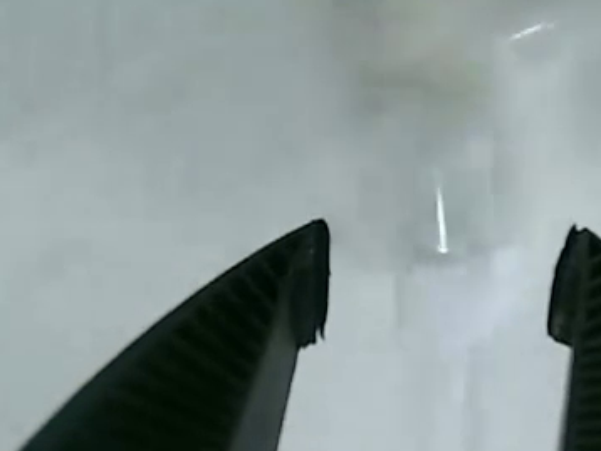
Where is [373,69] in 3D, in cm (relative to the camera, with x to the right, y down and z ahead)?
(1.5, -3.1, 15.0)

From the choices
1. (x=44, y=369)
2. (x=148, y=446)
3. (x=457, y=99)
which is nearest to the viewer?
(x=148, y=446)

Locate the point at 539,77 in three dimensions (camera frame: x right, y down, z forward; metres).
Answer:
(0.046, -0.029, 0.142)

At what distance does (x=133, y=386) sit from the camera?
0.327ft

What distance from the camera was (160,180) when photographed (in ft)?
0.58

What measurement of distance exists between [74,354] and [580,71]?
14.5 cm

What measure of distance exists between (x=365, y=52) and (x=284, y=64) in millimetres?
17

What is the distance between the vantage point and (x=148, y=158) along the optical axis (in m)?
0.17

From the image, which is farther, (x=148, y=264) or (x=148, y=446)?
(x=148, y=264)

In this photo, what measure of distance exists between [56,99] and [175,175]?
0.03 metres

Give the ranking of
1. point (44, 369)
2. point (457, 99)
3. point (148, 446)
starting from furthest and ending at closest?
point (44, 369) → point (457, 99) → point (148, 446)

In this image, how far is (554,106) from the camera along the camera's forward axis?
0.14 metres

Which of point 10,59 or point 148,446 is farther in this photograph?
point 10,59

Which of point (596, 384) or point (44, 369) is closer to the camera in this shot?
point (596, 384)

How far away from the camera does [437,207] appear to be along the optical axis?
0.523ft

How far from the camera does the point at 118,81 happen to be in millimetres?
168

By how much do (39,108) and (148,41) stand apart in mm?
33

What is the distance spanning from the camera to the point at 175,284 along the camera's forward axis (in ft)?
0.62

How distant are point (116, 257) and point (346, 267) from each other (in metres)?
0.06

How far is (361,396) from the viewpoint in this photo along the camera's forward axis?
18.6 centimetres

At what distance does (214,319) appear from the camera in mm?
112

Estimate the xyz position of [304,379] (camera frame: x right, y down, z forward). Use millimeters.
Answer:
(1, 38, 189)
